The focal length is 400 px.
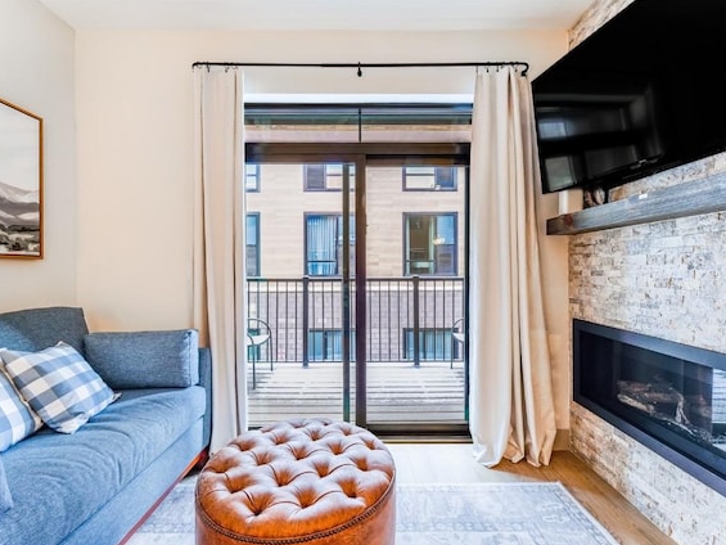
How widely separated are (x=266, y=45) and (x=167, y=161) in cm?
97

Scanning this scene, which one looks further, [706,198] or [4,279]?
[4,279]

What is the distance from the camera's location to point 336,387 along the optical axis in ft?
10.1

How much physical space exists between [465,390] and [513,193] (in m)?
1.39

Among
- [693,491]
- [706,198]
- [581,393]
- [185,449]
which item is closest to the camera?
[706,198]

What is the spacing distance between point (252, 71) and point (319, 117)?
1.64ft

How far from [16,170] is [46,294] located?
709mm

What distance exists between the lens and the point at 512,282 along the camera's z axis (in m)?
2.43

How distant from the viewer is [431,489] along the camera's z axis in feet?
6.89

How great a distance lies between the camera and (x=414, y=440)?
2703mm

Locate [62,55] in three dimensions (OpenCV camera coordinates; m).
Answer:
(-1.84, -1.33, 2.46)

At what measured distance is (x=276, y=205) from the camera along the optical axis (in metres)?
2.87

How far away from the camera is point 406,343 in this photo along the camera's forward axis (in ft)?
10.5

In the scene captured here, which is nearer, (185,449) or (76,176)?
(185,449)

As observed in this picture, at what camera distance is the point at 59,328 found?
2.10m

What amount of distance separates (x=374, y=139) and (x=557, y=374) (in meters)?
1.94

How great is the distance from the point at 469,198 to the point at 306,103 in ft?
4.18

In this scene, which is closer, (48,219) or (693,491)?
(693,491)

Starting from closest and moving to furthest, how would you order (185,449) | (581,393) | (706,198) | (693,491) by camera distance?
(706,198)
(693,491)
(185,449)
(581,393)

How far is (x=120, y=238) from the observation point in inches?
102

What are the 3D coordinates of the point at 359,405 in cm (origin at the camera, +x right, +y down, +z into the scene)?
(-3, 91, 277)

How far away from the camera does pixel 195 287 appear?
243 centimetres

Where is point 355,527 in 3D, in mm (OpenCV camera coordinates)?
(-23, 755, 1195)
